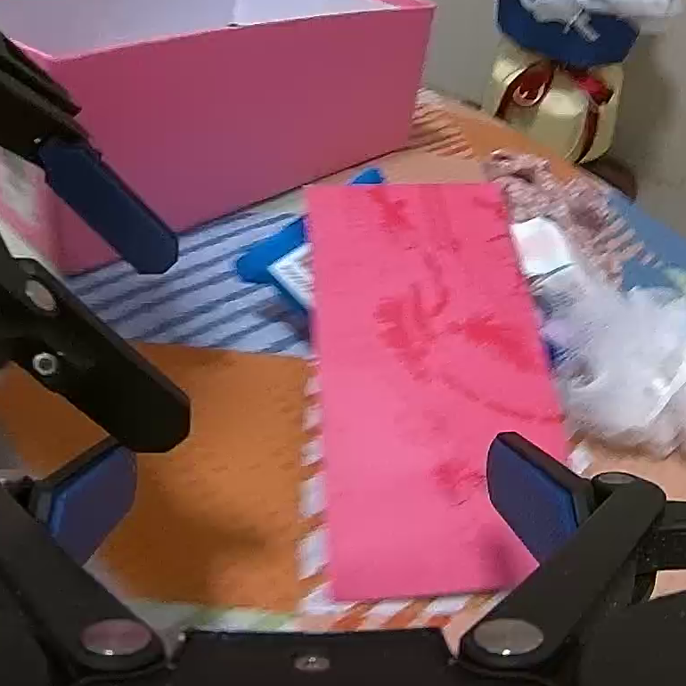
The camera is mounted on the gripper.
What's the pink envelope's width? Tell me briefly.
Looks like 88 mm.

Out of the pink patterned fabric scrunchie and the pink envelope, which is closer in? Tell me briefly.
The pink envelope is nearer.

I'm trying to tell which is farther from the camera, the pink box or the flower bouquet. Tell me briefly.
It would be the flower bouquet.

